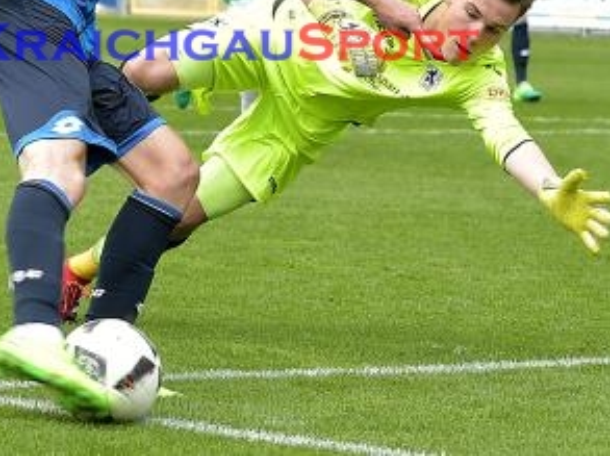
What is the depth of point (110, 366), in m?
6.242
